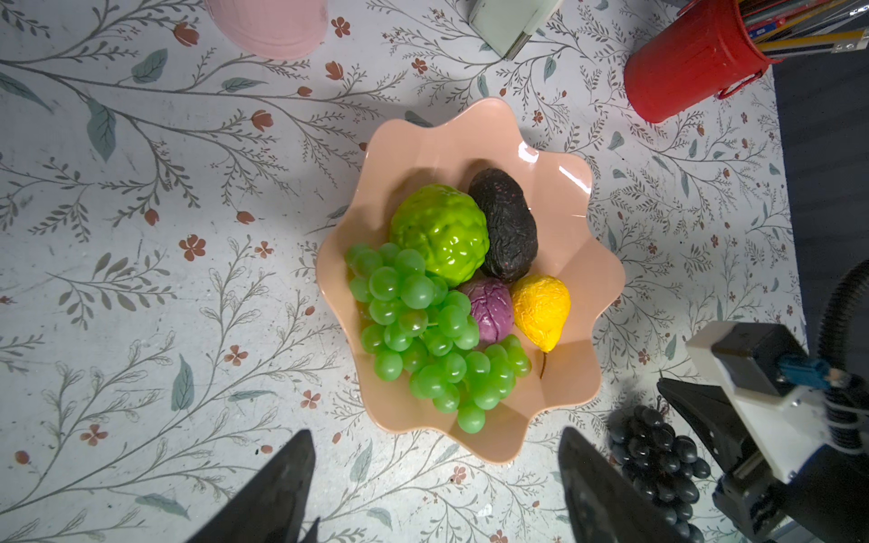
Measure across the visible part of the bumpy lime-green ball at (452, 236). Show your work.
Real span ≈ 6.9 cm
Edges: (406, 199), (483, 261)
Apparent span = sqrt((483 - 406)^2 + (261 - 199)^2) = 99 px
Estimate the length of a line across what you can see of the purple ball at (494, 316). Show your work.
Real span ≈ 4.7 cm
Edges: (479, 279), (503, 338)
Apparent span = sqrt((503 - 479)^2 + (338 - 279)^2) = 64 px
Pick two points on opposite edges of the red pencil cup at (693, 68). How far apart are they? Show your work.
Real span ≈ 8.6 cm
Edges: (668, 27), (710, 95)
Apparent span = sqrt((710 - 668)^2 + (95 - 27)^2) = 80 px
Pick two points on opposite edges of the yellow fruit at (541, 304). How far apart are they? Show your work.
Real span ≈ 6.4 cm
Edges: (537, 274), (549, 352)
Apparent span = sqrt((549 - 537)^2 + (352 - 274)^2) = 79 px
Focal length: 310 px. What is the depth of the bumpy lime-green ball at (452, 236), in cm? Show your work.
Distance = focal length * real span / apparent span = 310 * 6.9 / 99 = 21.6 cm
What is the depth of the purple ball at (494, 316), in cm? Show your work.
Distance = focal length * real span / apparent span = 310 * 4.7 / 64 = 22.8 cm
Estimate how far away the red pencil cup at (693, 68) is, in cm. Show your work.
Distance = focal length * real span / apparent span = 310 * 8.6 / 80 = 33.3 cm
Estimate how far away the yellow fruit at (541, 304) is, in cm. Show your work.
Distance = focal length * real span / apparent span = 310 * 6.4 / 79 = 25.1 cm
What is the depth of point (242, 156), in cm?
23.5
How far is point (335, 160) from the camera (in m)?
0.259
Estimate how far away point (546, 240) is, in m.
0.297
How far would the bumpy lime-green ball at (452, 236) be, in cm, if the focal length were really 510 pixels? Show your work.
Distance = focal length * real span / apparent span = 510 * 6.9 / 99 = 35.5 cm
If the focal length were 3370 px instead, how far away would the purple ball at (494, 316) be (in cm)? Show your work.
Distance = focal length * real span / apparent span = 3370 * 4.7 / 64 = 247.5 cm
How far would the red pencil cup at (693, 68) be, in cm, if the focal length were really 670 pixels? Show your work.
Distance = focal length * real span / apparent span = 670 * 8.6 / 80 = 72.0 cm
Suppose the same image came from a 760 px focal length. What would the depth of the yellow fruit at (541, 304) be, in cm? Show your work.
Distance = focal length * real span / apparent span = 760 * 6.4 / 79 = 61.6 cm
